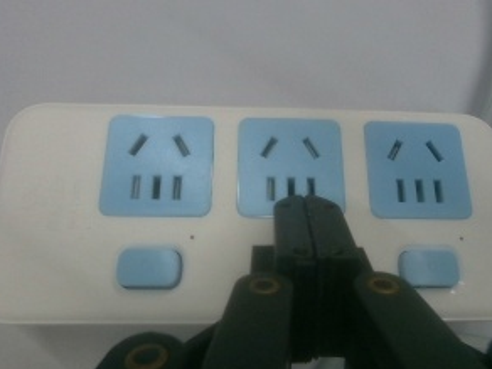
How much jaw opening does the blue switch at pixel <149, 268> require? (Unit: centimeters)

Around 1 cm, I'd say.

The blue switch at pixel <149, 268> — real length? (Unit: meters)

My estimate is 0.02 m.

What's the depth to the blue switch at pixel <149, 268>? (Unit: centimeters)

About 10 cm from the camera.

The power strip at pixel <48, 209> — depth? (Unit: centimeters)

I'd say 11 cm.

